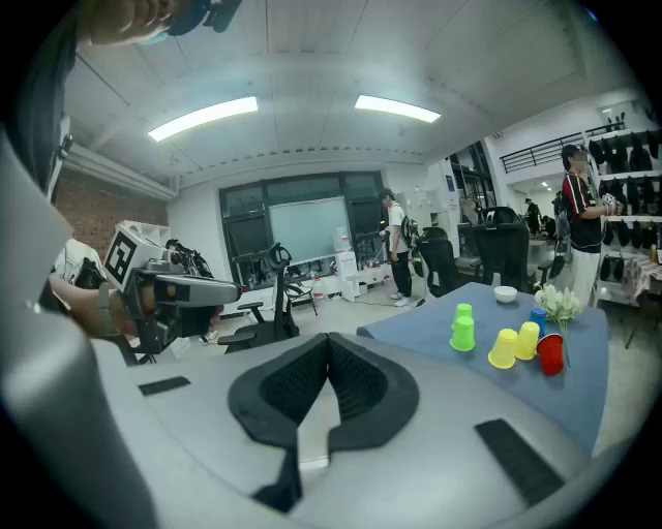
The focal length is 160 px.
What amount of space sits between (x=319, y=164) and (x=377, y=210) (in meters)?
1.636

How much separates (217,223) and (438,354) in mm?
3556

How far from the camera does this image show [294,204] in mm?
3079

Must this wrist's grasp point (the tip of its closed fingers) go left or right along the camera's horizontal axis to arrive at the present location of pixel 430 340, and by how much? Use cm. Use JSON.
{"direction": "right", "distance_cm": 31.8}

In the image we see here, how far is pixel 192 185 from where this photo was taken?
246.1 cm

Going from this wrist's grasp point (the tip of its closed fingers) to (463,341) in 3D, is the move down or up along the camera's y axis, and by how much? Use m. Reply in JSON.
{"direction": "down", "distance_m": 0.177}

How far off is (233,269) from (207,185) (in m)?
1.846

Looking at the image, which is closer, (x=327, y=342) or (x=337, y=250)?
(x=327, y=342)

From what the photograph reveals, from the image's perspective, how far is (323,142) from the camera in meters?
2.437

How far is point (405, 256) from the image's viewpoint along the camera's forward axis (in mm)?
2009

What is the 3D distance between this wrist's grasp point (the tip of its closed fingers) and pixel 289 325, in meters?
1.122

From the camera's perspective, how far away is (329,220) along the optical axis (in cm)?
322.6

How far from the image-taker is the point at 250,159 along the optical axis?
99.69 inches

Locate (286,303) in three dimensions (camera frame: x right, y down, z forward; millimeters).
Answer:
(-368, 367, 1226)

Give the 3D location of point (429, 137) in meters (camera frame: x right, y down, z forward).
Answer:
(2.037, -2.493, 2.411)

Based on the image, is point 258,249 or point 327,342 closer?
point 327,342

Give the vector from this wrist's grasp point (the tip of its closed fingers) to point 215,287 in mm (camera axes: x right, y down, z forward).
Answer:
(-123, -20, 45)

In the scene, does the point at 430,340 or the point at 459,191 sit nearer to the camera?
the point at 430,340

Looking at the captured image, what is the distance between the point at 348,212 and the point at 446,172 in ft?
10.564

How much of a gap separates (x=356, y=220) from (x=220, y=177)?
2.983 metres

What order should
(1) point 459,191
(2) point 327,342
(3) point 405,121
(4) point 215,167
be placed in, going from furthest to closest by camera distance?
(1) point 459,191 > (4) point 215,167 > (3) point 405,121 > (2) point 327,342

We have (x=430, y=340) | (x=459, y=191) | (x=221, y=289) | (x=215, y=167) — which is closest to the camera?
(x=221, y=289)

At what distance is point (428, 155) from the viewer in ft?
10.134

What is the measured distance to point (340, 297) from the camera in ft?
9.780

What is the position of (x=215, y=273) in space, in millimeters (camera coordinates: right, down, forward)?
(-2280, 291, 2674)

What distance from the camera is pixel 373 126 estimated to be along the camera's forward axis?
6.935ft

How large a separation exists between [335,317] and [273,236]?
1.988 metres
